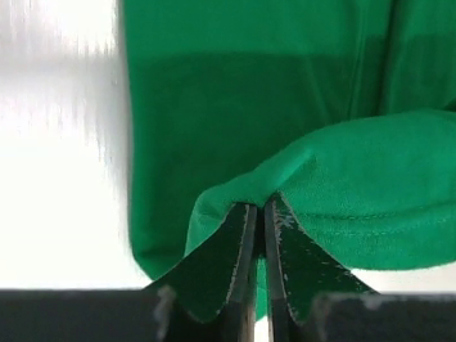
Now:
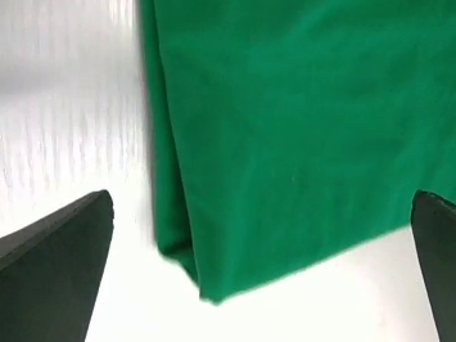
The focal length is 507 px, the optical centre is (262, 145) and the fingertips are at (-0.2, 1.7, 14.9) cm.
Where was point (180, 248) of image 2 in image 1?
[158, 254]
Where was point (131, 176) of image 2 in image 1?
[109, 181]
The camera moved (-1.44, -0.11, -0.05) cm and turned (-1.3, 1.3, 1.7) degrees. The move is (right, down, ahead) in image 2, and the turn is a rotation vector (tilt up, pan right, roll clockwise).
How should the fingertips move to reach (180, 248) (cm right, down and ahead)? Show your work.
Same point in image 1: (158, 254)
Lens distortion: small
Corrected for the turn = (158, 254) rotated by (1.3, -1.3, -1.7) degrees = (150, 246)
Parallax in x = 150 - 180 = -30 px
Pixels from centre = 150 - 262 = -112 px
Depth = (focal length * move right - pixels from centre * move ahead) / parallax = (507 * (-1.44) - (-112) * (-0.05)) / (-30) = (-730.08 - 5.6) / (-30) = -735.68 / (-30) = 24.5 cm
Right of the camera = (x - centre x) * depth / focal length = (180 - 262) * 24.5 / 507 = -4.0 cm
Down from the camera = (y - centre y) * depth / focal length = (248 - 145) * 24.5 / 507 = 5.0 cm
From the fingertips = (right, down, depth) - fingertips = (-4.0, 5.0, 24.5) - (-0.2, 1.7, 14.9) = (-3.8, 3.3, 9.6) cm
Would the fingertips close on that exact spot? no
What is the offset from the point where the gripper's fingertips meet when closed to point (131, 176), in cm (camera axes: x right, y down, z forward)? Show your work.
Same point in image 1: (109, 181)
Lens distortion: small
Corrected for the turn = (109, 181) rotated by (1.3, -1.3, -1.7) degrees = (98, 174)
Parallax in x = 98 - 131 = -33 px
Pixels from centre = 98 - 262 = -164 px
Depth = (focal length * move right - pixels from centre * move ahead) / parallax = (507 * (-1.44) - (-164) * (-0.05)) / (-33) = (-730.08 - 8.2) / (-33) = -738.28 / (-33) = 22.4 cm
Right of the camera = (x - centre x) * depth / focal length = (131 - 262) * 22.4 / 507 = -5.8 cm
Down from the camera = (y - centre y) * depth / focal length = (176 - 145) * 22.4 / 507 = 1.4 cm
From the fingertips = (right, down, depth) - fingertips = (-5.8, 1.4, 22.4) - (-0.2, 1.7, 14.9) = (-5.6, -0.3, 7.5) cm
Would the fingertips close on that exact spot? no
